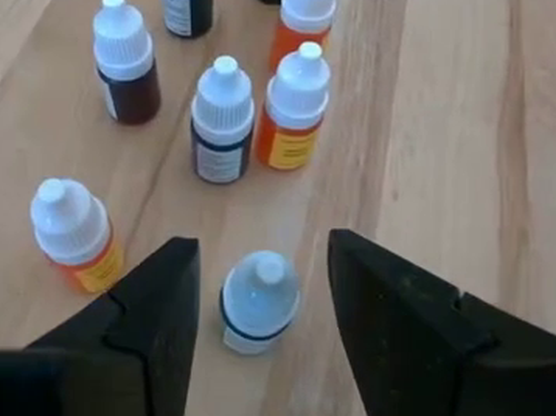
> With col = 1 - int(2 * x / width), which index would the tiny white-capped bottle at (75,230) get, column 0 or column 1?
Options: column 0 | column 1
column 1
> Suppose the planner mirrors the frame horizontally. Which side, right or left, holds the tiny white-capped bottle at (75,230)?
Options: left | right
right
